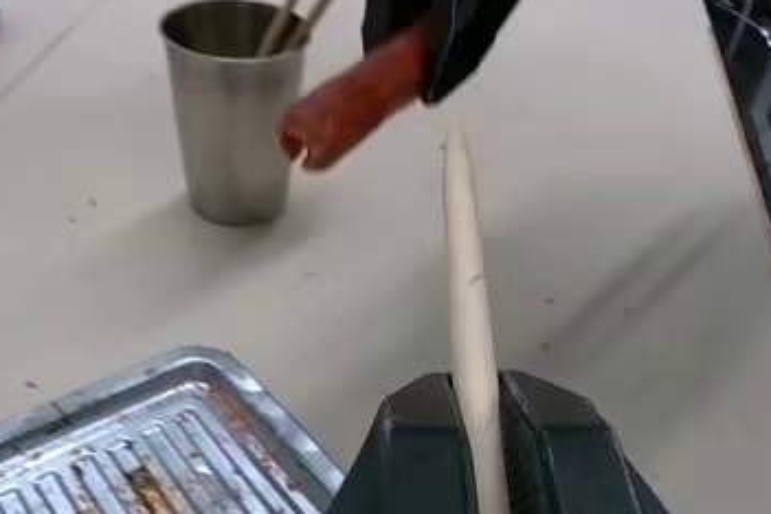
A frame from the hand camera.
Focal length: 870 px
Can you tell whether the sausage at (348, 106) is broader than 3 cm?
no
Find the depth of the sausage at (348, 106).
Estimated at 19.9 cm.
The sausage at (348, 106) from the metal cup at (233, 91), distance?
Straight line: 17.2 cm.
